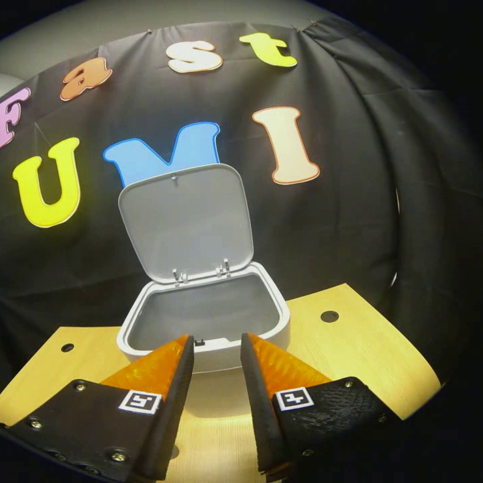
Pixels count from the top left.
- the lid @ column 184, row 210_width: 19.6 centimeters
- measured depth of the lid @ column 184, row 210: 31.8 centimeters
